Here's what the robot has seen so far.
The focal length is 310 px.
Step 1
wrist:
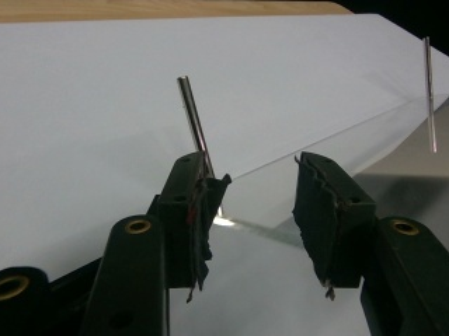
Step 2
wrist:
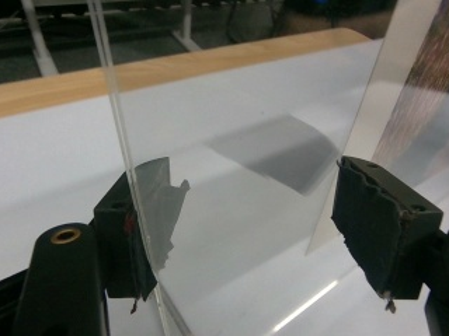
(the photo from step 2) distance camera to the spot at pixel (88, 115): 28.0 cm
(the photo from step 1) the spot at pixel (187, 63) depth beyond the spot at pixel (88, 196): 11.4 cm
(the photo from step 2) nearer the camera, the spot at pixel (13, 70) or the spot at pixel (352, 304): the spot at pixel (352, 304)
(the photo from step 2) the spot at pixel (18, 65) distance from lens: 146.0 cm
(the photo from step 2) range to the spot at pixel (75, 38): 170.2 cm
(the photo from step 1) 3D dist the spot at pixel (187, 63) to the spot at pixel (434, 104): 29.0 cm
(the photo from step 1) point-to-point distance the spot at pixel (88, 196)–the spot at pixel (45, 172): 2.7 cm
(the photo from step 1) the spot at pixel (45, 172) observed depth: 16.1 cm
